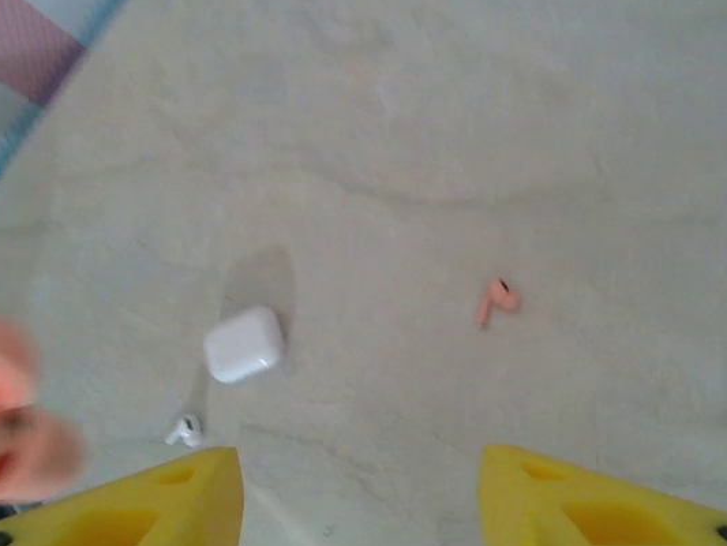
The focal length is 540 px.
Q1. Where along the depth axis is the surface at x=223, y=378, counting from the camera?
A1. approximately 0.377 metres

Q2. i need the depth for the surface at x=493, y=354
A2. approximately 0.329 metres

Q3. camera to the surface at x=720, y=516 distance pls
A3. approximately 0.067 metres

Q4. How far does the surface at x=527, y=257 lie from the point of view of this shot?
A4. approximately 0.337 metres

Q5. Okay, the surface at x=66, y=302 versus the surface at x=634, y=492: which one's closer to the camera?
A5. the surface at x=634, y=492

